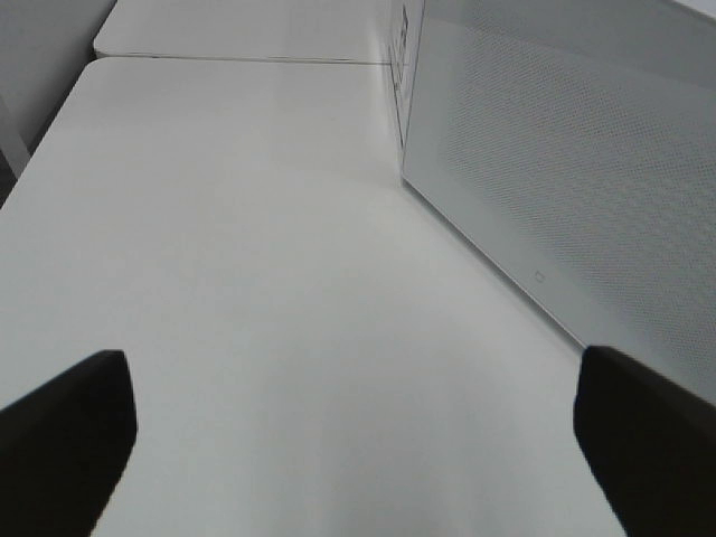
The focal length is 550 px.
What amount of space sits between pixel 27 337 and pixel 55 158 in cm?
21.4

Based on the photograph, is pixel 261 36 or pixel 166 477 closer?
pixel 166 477

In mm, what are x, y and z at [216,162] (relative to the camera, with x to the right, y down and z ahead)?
(-138, -80, 546)

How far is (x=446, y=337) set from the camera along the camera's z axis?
16.25 inches

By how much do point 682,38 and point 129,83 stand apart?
0.566 metres

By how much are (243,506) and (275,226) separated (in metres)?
0.234

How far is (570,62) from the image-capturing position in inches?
12.69

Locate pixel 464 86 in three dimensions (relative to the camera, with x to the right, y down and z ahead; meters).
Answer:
(0.080, -0.115, 0.405)

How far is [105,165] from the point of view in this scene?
540 millimetres

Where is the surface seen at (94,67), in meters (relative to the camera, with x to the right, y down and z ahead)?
(-0.309, -0.209, 0.659)

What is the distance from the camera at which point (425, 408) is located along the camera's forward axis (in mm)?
373

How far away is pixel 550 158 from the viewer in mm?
360

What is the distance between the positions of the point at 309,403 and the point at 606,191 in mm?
232

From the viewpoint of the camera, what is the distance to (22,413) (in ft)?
0.293

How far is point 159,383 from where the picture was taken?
1.251ft

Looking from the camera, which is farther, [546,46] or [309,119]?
[309,119]

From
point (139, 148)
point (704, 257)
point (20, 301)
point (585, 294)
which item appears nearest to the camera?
point (704, 257)

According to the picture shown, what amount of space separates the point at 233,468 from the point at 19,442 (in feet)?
0.927

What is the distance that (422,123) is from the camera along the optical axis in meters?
0.466

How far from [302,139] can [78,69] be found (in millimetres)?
325

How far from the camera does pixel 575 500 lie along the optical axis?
33.6cm

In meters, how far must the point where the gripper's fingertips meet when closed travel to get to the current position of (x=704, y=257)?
0.253

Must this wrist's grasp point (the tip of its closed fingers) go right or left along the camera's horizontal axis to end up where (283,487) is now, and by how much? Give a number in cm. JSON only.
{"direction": "left", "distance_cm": 4.3}

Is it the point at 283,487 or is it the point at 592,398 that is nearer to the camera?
the point at 592,398

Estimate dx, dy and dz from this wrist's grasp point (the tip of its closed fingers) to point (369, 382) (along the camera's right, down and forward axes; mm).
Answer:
(10, 65, 265)

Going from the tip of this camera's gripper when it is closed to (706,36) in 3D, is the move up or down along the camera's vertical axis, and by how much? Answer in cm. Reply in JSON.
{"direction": "up", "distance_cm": 12.7}

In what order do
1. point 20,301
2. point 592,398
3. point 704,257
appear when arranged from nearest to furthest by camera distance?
point 592,398 → point 704,257 → point 20,301
